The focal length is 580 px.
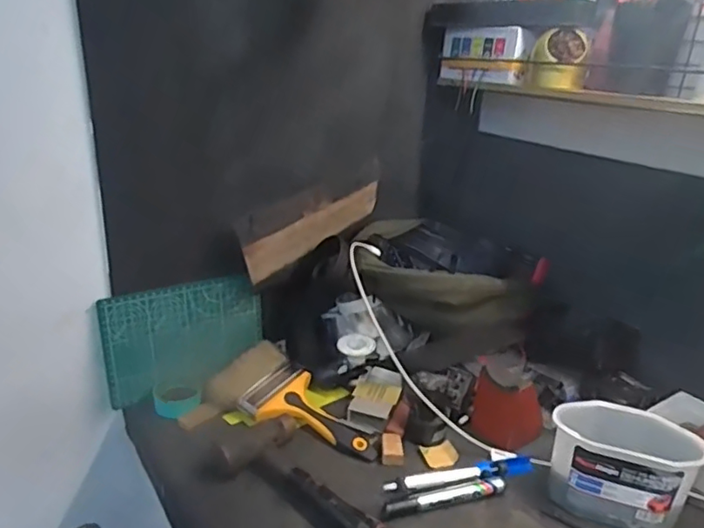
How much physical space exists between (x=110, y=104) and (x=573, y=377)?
67.2 centimetres

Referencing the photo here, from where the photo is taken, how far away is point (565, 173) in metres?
0.859

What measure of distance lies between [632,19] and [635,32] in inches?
0.63

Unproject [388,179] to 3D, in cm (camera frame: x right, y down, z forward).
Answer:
(5.9, -13.7, 94.5)

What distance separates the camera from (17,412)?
2.360 ft

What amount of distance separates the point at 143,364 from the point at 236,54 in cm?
41.3

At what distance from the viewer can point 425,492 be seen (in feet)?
2.027

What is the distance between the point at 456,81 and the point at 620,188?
0.268 meters

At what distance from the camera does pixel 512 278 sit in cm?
89.4

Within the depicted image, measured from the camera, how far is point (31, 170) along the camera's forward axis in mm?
551

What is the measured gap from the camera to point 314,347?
2.810 feet

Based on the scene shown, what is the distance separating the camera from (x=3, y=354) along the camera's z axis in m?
0.669

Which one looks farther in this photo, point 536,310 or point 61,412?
point 536,310

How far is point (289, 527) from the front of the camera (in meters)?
0.567

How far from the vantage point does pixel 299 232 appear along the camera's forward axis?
2.521 feet

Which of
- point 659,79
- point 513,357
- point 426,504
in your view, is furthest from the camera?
point 513,357

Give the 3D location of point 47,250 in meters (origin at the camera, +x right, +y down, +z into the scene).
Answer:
(-0.335, -0.014, 0.627)

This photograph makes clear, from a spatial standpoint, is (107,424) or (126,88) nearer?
(126,88)

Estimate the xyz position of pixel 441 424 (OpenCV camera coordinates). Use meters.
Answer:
(0.109, 0.195, 0.701)

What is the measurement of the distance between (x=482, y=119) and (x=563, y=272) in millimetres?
289

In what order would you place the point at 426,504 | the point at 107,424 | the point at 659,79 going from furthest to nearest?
the point at 107,424, the point at 659,79, the point at 426,504

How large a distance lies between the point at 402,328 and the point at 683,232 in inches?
15.02

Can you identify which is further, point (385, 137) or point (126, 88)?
point (385, 137)
